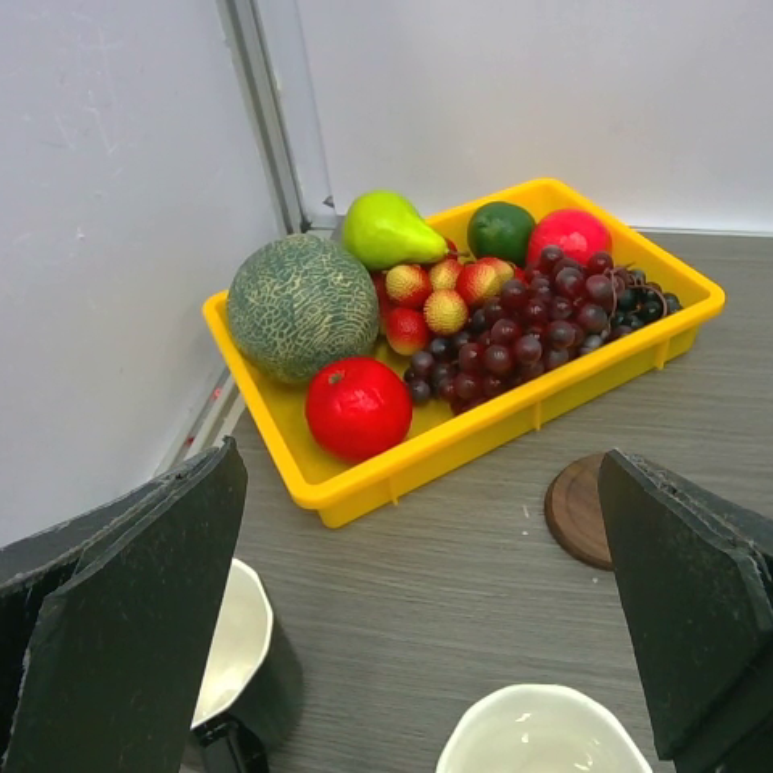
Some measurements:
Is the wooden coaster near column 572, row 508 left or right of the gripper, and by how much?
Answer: Right by 9.4 cm.
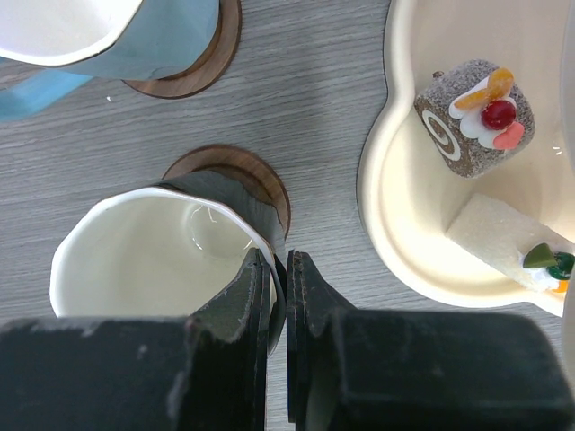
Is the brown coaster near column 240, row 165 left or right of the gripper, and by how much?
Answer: Left by 2.6 cm.
